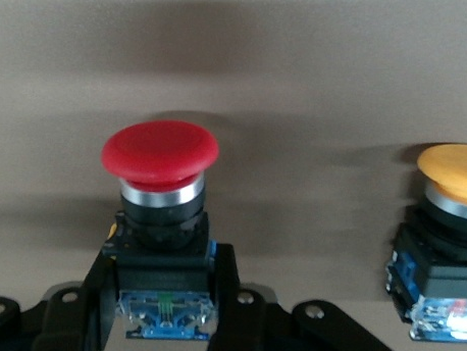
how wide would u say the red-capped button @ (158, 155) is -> 3.9 cm
